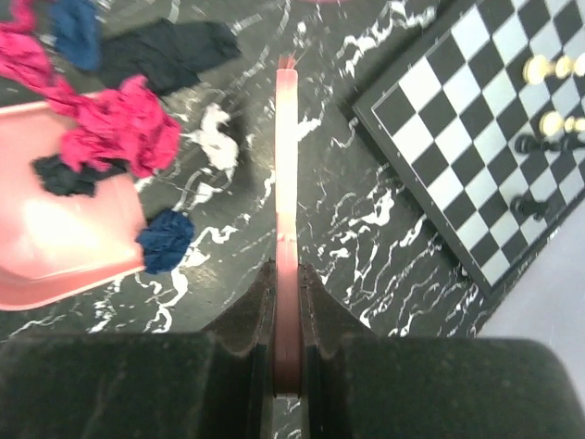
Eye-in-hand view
Estimate depth: the spot at pixel <575, 233>. Reply in plain English.
Answer:
Seen from the camera, the spot at pixel <575, 233> lies at a depth of 0.509 m.
the spot at pixel <43, 168> further than 0.5 m from cam
Write 1 for yes and 0 for no.
Answer:
0
What's the range from the camera to the spot at pixel <194, 145>? Reply in plain English.
Answer:
The depth of the spot at pixel <194, 145> is 0.308 m.
